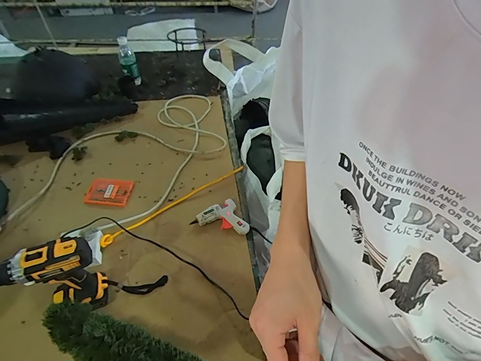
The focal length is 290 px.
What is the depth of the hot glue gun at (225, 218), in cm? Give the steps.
Endpoints: (196, 216), (250, 227)
Actual span ≈ 14.9 cm
Span in pixels = sqrt((250 - 196)^2 + (227 - 216)^2) = 55 px
Depth = focal length * actual span / span in pixels = 290 * 14.9 / 55 = 78.6 cm
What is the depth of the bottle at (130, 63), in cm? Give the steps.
Endpoints: (120, 36), (136, 85)
Actual span ≈ 21.0 cm
Span in pixels = sqrt((136 - 120)^2 + (85 - 36)^2) = 52 px
Depth = focal length * actual span / span in pixels = 290 * 21.0 / 52 = 117.1 cm
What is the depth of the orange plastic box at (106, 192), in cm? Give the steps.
Endpoints: (88, 190), (130, 194)
Actual span ≈ 12.6 cm
Span in pixels = sqrt((130 - 88)^2 + (194 - 190)^2) = 42 px
Depth = focal length * actual span / span in pixels = 290 * 12.6 / 42 = 87.0 cm
